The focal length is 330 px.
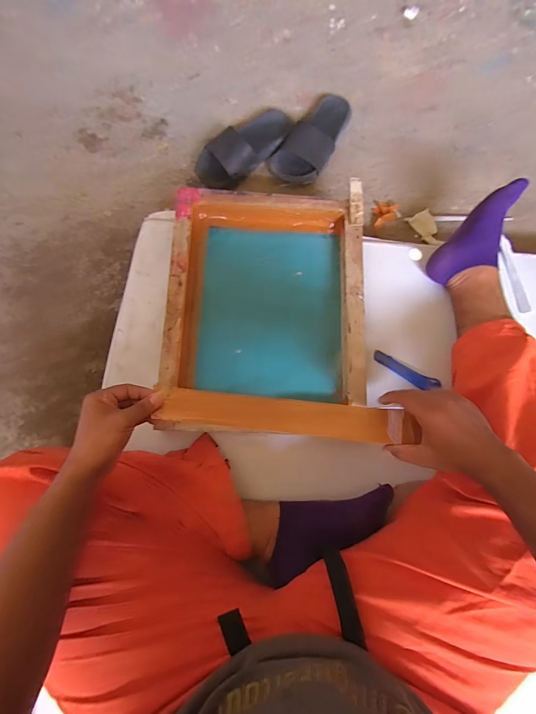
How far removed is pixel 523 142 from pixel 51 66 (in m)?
1.181

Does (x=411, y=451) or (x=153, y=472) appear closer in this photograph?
(x=411, y=451)

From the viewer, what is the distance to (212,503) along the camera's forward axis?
52.1cm

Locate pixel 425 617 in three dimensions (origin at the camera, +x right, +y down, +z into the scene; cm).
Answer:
(18.8, 31.1, 39.6)

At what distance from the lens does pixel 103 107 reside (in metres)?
0.789

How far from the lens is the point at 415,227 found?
0.777 m

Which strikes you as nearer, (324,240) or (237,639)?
(237,639)

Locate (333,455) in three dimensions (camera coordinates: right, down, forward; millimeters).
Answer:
(121, 183, 614)

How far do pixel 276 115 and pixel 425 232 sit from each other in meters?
0.430

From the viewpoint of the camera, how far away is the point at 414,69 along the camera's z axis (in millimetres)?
871

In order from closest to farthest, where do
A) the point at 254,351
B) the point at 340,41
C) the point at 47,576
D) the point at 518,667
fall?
the point at 47,576, the point at 518,667, the point at 254,351, the point at 340,41

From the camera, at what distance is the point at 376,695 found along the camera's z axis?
0.314 m

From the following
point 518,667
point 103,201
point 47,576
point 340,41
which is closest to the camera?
point 47,576

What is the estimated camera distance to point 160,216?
0.681 m

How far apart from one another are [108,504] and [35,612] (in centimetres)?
13.0

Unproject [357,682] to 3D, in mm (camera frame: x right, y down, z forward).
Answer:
(87, 314, 320)

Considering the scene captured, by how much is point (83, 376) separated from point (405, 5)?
1.256 metres

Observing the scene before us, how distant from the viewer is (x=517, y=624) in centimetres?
37.4

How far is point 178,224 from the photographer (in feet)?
2.101

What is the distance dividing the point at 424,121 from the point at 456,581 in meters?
0.992

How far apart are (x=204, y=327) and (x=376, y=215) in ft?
1.602

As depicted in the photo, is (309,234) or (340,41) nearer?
(309,234)

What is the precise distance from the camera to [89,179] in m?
0.756
